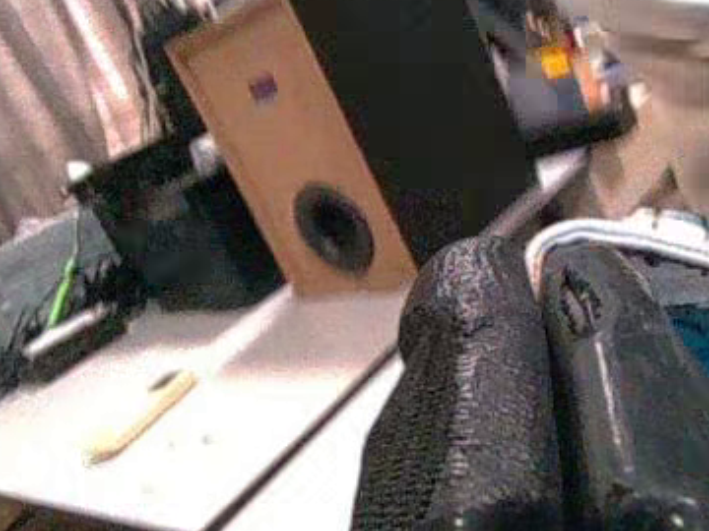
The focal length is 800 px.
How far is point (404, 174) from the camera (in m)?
0.857
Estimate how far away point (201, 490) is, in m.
0.649
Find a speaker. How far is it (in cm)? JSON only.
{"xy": [341, 83], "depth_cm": 81.5}
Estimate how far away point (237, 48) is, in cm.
85.5
